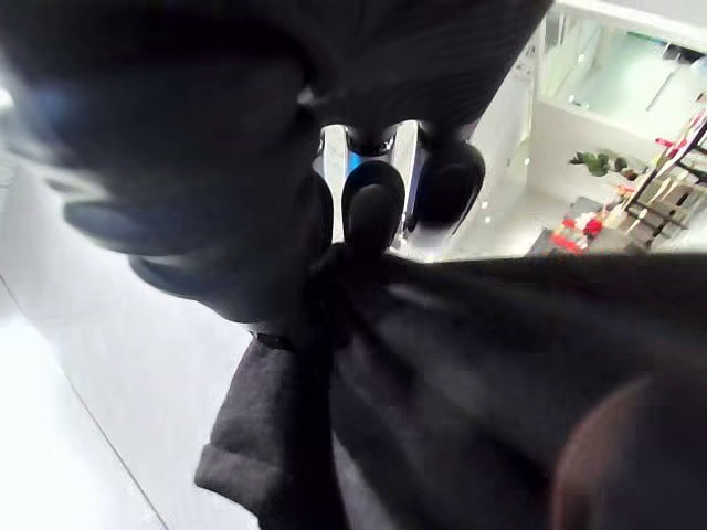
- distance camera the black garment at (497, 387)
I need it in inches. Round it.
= 3
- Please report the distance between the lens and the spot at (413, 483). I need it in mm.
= 80
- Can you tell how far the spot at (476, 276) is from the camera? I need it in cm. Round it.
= 9
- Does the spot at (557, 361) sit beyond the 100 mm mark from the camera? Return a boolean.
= false
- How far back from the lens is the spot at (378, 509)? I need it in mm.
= 82
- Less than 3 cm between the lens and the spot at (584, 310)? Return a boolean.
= false
